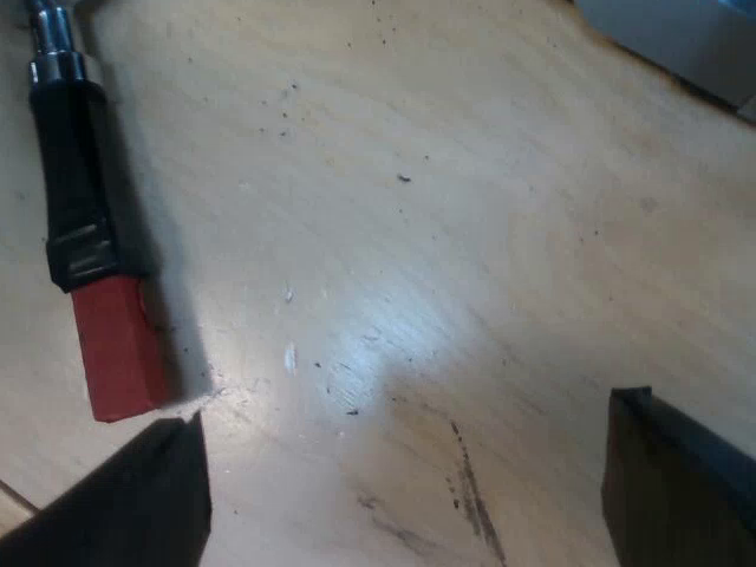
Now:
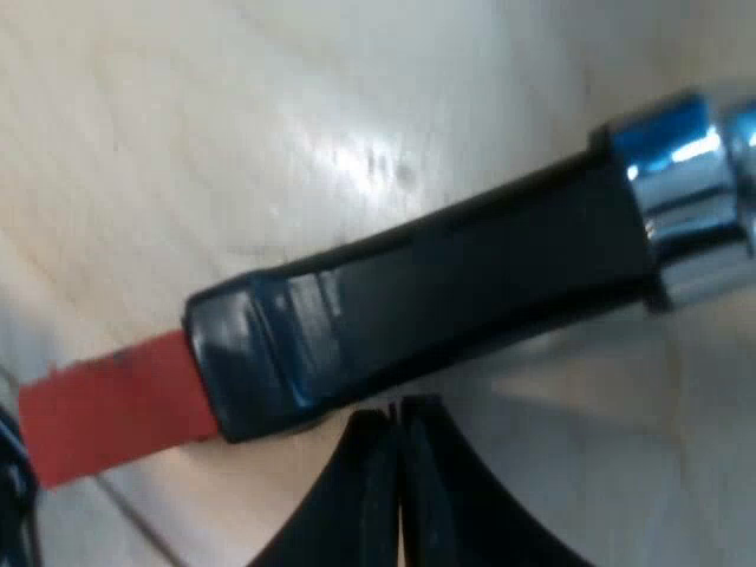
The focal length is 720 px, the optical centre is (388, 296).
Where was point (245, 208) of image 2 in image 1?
out of view
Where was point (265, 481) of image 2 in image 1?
out of view
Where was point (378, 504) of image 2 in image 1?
on the gripper
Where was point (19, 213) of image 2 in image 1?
out of view
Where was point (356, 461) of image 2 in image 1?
on the gripper
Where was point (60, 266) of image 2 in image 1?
out of view
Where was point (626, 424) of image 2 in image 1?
out of view
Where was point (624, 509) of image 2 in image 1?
out of view
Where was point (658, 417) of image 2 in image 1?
out of view
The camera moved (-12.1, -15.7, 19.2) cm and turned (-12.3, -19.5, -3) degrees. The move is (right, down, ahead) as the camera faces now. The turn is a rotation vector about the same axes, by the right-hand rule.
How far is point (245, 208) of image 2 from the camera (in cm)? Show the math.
In image 1: out of view, so can't triangulate
Depth ≈ 13.8 cm
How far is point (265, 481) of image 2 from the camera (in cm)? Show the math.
In image 1: out of view, so can't triangulate
Depth ≈ 14.6 cm
